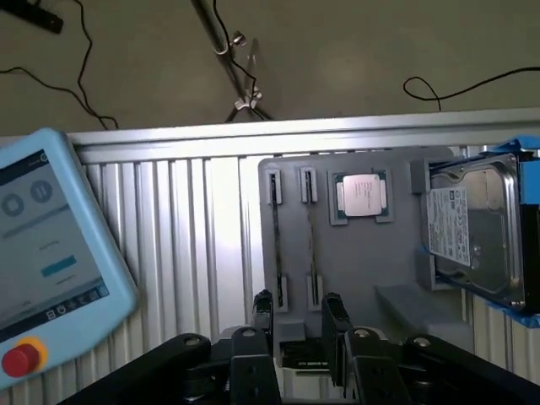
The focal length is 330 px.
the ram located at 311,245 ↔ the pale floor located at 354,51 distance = 107.9 centimetres
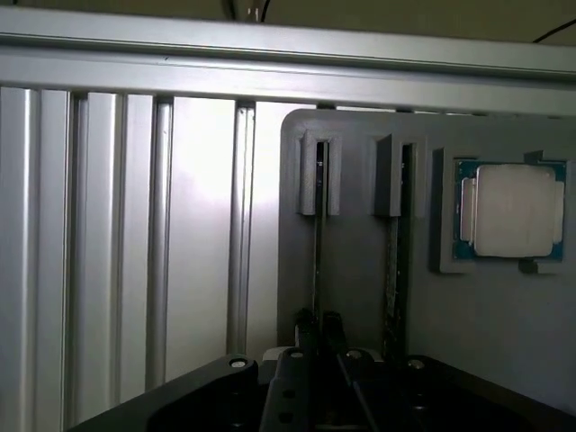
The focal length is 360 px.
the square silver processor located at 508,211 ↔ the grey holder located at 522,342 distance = 6.8 centimetres
